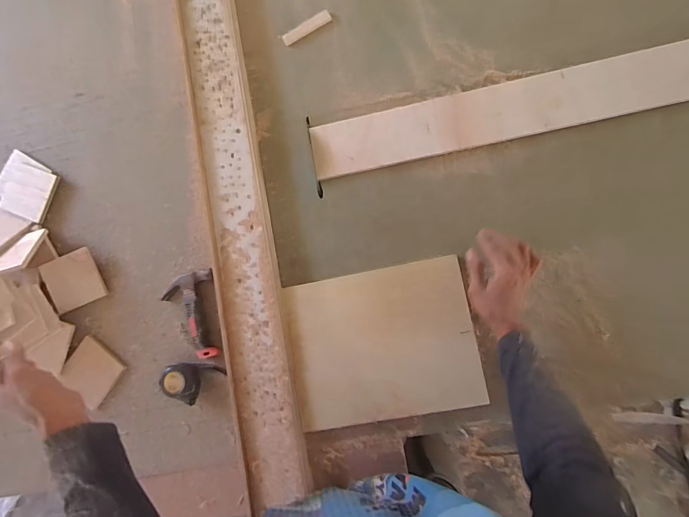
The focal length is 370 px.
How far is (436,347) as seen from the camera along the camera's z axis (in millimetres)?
619

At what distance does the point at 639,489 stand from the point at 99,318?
1560 mm

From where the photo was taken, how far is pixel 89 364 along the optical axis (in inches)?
27.29

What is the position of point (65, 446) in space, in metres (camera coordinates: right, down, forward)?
(-0.322, 0.217, 0.430)

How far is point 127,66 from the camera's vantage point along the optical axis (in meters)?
0.744

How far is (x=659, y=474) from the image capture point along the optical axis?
3.804 ft

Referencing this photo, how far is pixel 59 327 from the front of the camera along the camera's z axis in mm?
679

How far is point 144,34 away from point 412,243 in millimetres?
675

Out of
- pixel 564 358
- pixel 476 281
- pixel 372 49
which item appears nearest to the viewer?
pixel 476 281

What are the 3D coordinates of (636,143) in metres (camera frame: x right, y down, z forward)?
(0.495, -0.194, 0.631)

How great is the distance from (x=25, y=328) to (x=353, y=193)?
2.035ft

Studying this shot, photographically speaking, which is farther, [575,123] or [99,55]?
[99,55]

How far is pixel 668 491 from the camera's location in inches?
45.13

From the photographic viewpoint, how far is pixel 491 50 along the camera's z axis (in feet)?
2.217

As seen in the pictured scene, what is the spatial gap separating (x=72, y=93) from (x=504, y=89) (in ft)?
2.758

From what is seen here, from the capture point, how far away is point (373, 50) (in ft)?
2.270

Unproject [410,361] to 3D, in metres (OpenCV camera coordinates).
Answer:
(0.110, 0.172, 0.621)

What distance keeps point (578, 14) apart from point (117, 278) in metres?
0.978

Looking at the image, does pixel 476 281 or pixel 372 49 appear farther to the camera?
pixel 372 49

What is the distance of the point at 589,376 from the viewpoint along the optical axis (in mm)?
611

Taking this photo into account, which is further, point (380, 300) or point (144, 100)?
point (144, 100)

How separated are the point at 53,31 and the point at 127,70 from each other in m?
0.190

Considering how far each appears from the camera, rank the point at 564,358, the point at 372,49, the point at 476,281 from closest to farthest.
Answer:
1. the point at 476,281
2. the point at 564,358
3. the point at 372,49
